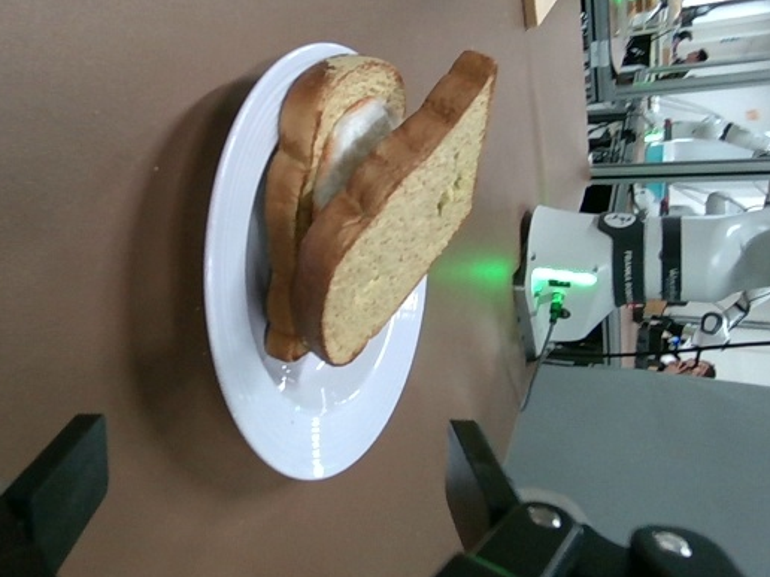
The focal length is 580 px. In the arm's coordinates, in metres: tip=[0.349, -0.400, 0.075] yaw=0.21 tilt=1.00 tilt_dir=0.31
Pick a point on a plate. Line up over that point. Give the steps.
Plate: pixel (308, 413)
Spot straight below the gripper: (89, 405)
Gap right in the image: about 0.107 m
Gap up in the image: about -0.029 m
Image right, in the arm's axes = (cos(yaw), sin(yaw)) = (cos(0.21), sin(0.21)) = (0.978, 0.208)
Image up, in the arm's axes = (-sin(yaw), cos(yaw)) = (-0.208, 0.978)
Move = gap right * image right + gap up * image up = 0.107 * (0.978, 0.208) + (-0.029) * (-0.208, 0.978) = (0.111, -0.006) m
New position = tip + move = (0.349, -0.400) + (0.111, -0.006) = (0.460, -0.406) m
Length of the move = sqrt(0.111^2 + (-0.006)^2) = 0.111 m
Lined up before the move (within 0.02 m)? 0.111 >= 0.02, so no
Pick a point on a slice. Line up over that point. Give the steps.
Slice: pixel (375, 240)
Spot straight below the gripper: (89, 405)
Gap right in the image: about 0.089 m
Gap up in the image: about 0.058 m
Image right, in the arm's axes = (cos(yaw), sin(yaw)) = (cos(0.21), sin(0.21)) = (0.978, 0.208)
Image up, in the arm's axes = (-sin(yaw), cos(yaw)) = (-0.208, 0.978)
Move = gap right * image right + gap up * image up = 0.089 * (0.978, 0.208) + 0.058 * (-0.208, 0.978) = (0.075, 0.075) m
New position = tip + move = (0.349, -0.400) + (0.075, 0.075) = (0.424, -0.325) m
Length of the move = sqrt(0.075^2 + 0.075^2) = 0.106 m
Lined up before the move (within 0.02 m)? 0.106 >= 0.02, so no
